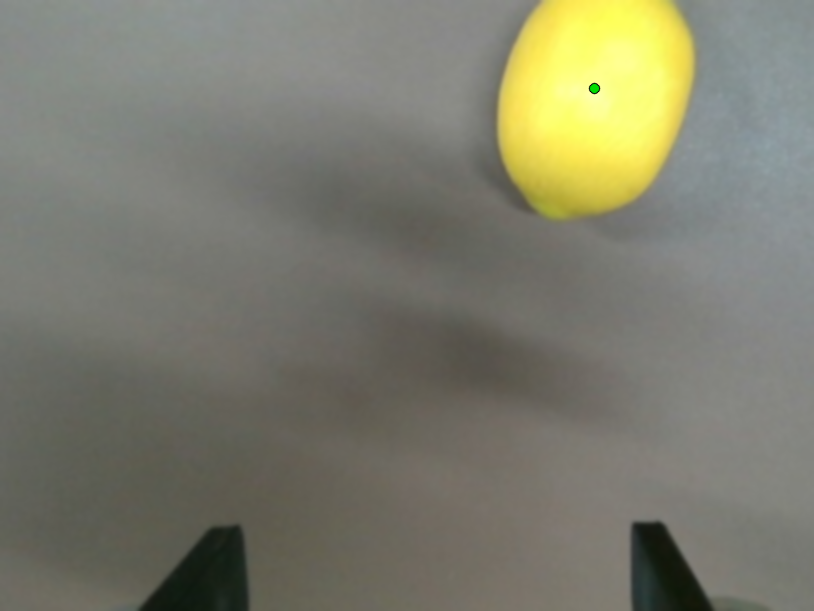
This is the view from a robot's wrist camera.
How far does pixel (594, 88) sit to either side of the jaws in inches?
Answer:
1.7 right
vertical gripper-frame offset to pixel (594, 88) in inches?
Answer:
4.5 up
